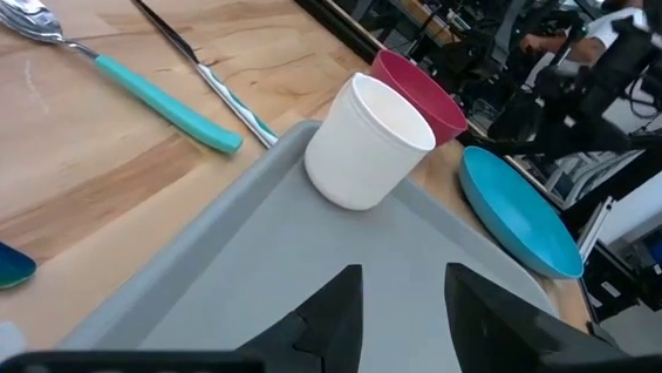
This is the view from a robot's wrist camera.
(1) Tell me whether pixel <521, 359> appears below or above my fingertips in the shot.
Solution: Below.
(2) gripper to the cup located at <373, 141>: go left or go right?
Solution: Left.
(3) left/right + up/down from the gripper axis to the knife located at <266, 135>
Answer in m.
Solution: 0.104 m to the left / 0.008 m up.
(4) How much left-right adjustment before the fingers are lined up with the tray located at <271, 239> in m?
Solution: 0.082 m to the left.
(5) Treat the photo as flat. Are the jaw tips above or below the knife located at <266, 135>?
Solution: Below.
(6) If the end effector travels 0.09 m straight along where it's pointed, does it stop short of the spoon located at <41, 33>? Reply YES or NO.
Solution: YES.
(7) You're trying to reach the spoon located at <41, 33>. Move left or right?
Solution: Left.
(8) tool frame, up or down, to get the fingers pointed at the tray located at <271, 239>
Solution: Down.
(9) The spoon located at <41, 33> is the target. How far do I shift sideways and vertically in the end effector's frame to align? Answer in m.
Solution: 0.230 m to the left / 0.083 m up.
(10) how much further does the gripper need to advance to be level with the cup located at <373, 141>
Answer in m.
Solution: 0.187 m.
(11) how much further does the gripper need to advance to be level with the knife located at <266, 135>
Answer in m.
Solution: 0.236 m.
